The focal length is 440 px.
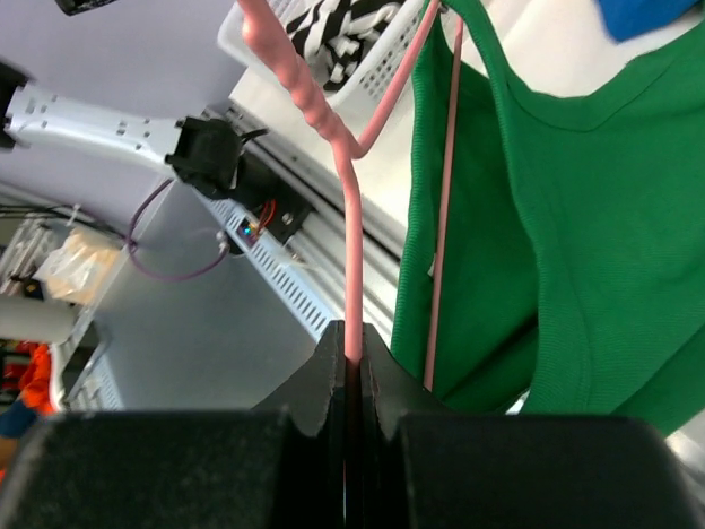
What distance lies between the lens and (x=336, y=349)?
110 millimetres

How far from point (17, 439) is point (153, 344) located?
0.99 m

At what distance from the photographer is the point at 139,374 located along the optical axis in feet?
2.36

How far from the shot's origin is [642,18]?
0.39m

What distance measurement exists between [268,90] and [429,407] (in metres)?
0.75

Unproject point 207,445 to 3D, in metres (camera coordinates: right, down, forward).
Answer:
(-0.011, 0.013, 0.032)

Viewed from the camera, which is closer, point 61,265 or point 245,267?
point 245,267

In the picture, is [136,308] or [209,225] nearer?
[209,225]

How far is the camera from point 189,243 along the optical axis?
0.74 m

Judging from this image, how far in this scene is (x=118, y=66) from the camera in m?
0.73

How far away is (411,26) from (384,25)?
6.8cm

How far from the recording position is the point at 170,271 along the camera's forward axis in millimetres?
754

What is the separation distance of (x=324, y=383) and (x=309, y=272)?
473 mm

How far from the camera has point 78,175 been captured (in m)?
0.78

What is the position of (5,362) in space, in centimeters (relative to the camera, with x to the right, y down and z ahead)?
(-131.5, 37.0, 167.3)

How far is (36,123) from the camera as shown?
0.51 m

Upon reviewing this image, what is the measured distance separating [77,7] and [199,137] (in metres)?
0.29

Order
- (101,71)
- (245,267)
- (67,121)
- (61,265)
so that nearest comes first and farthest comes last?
(67,121) → (245,267) → (101,71) → (61,265)

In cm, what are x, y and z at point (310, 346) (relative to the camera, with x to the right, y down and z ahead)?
(-5.1, 9.8, 53.0)

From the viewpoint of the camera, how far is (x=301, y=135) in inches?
25.73

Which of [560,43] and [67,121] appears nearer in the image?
[560,43]

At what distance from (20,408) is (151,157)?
1267 millimetres

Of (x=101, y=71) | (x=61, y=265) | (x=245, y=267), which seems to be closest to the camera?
(x=245, y=267)
